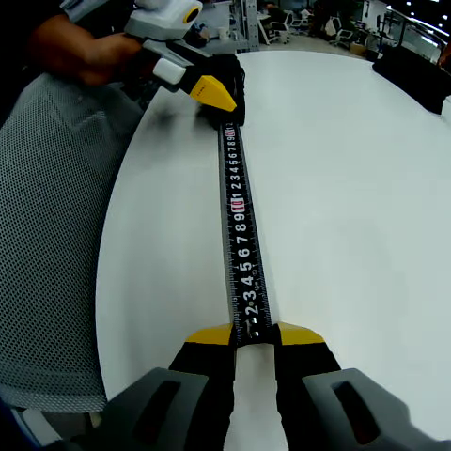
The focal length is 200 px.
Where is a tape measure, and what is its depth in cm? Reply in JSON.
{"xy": [246, 287], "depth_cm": 12.4}
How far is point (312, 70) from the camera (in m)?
0.307
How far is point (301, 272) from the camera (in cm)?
14.0
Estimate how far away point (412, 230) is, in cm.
14.5
